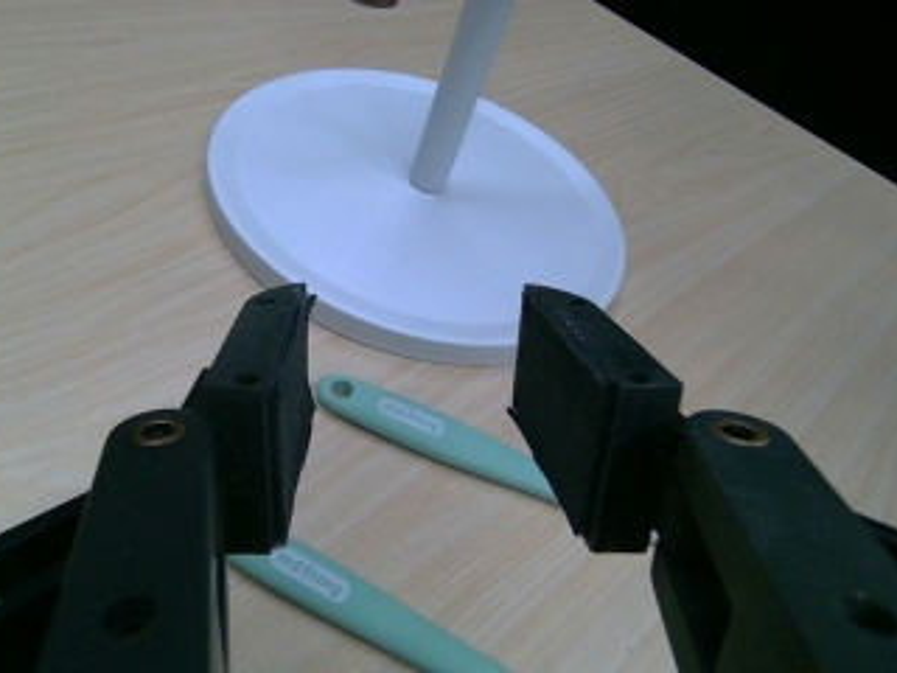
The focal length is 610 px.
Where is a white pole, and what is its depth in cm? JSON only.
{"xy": [435, 166], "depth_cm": 28.8}
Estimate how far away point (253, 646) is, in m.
0.163
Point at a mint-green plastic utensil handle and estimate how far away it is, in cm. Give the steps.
Location: (295, 570)
Endpoints: (356, 634), (381, 590)
Size in the image = √((381 - 356)² + (634 - 590)²) = 51 px
Actual size ≈ 1.3 cm
Depth = focal length × actual size / size in the image = 610 × 1.3 / 51 = 15.5 cm
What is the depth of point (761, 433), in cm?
7.3
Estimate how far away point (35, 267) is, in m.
0.227
